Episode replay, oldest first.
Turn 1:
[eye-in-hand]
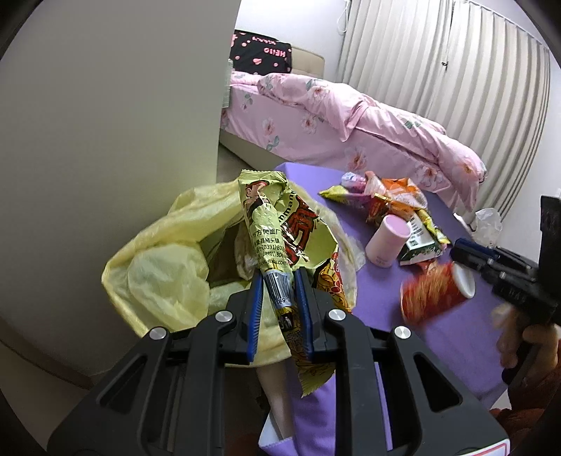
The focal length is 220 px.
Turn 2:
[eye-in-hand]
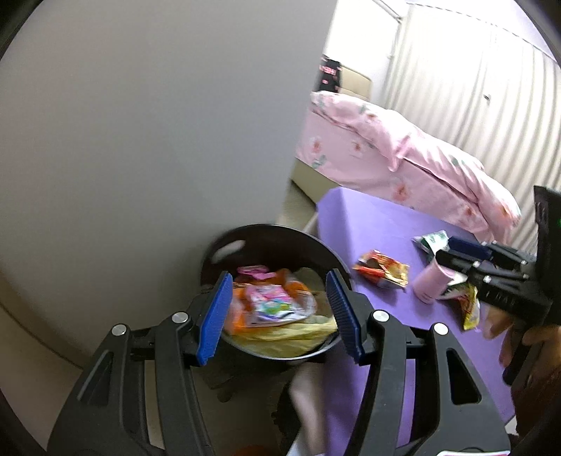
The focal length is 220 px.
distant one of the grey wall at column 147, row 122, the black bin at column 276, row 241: black bin
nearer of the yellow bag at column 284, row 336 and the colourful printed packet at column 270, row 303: yellow bag
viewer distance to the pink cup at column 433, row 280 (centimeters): 26
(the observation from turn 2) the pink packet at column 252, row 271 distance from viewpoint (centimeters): 36
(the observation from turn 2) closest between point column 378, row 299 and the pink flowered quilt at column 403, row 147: point column 378, row 299
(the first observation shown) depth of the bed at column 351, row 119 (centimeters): 76
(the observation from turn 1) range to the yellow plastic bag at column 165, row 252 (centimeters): 19
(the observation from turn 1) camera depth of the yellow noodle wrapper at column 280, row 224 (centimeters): 14
